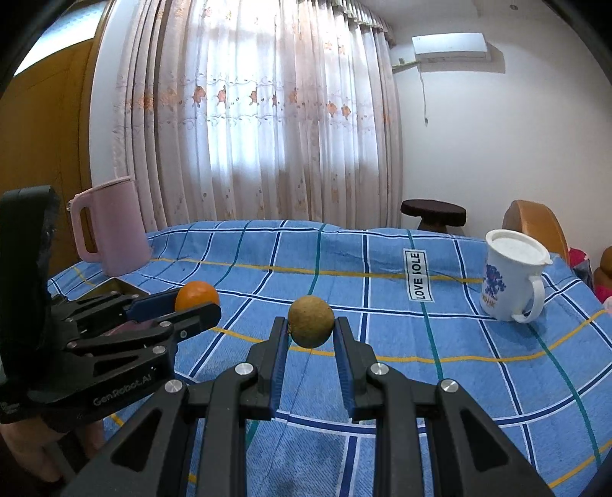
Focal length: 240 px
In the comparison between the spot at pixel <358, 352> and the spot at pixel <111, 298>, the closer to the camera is the spot at pixel <358, 352>.
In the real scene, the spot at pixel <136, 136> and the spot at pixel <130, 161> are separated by 12.2 centimeters, point to point.
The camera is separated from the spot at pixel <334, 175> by 165.6 centimeters.
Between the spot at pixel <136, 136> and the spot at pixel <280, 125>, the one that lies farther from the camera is the spot at pixel <280, 125>.
